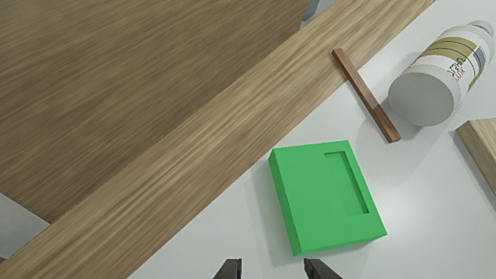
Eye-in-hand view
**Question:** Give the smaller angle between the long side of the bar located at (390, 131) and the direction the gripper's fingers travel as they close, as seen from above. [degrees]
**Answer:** 70

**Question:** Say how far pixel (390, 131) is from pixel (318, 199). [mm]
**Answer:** 111

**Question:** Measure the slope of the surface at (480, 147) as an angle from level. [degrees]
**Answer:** 89

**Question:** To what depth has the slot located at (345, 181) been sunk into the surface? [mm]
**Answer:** 3

